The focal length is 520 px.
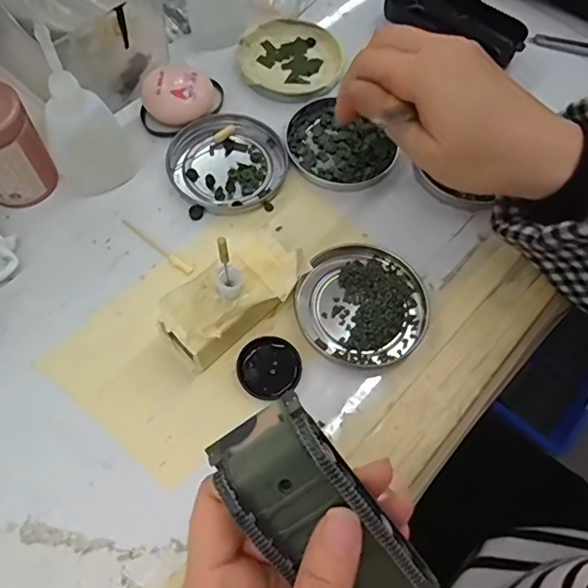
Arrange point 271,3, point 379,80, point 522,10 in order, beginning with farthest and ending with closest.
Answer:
point 522,10
point 271,3
point 379,80

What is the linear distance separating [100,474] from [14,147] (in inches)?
7.39

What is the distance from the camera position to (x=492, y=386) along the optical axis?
1.004ft

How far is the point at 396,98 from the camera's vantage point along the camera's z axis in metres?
0.281

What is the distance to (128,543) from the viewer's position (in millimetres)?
255

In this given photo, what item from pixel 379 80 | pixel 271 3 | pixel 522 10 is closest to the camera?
pixel 379 80

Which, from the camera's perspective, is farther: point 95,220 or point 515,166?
point 95,220

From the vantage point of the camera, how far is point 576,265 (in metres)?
0.299

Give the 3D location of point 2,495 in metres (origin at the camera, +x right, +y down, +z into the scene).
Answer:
(-0.147, 0.101, 0.260)

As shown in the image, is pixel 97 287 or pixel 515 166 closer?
pixel 515 166

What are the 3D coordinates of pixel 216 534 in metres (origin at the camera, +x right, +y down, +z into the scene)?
(-0.030, 0.093, 0.200)

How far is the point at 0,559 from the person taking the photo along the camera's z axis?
0.815 ft

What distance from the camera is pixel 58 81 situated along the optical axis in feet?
0.900

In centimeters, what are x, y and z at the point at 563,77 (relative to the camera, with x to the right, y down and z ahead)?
(22.7, -18.3, 43.7)

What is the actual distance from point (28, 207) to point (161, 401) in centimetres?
15.7

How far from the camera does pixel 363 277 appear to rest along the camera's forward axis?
323mm

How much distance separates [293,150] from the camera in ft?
1.200

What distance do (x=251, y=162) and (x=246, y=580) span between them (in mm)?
258

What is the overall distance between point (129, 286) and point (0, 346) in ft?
0.254

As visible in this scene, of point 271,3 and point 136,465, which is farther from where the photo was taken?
point 271,3

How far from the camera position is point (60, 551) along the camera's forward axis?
0.251m

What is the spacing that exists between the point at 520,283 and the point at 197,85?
255 millimetres

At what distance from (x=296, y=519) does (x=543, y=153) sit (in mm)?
213
